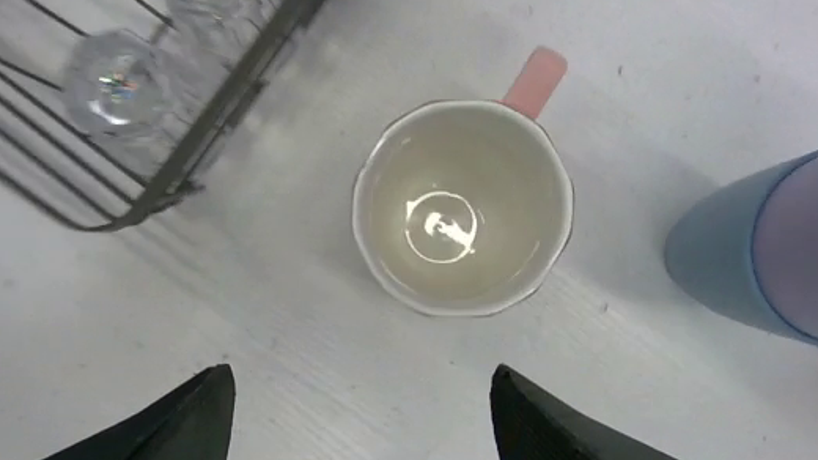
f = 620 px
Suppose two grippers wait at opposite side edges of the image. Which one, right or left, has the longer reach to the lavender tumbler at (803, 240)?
left
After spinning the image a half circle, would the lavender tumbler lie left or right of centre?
left
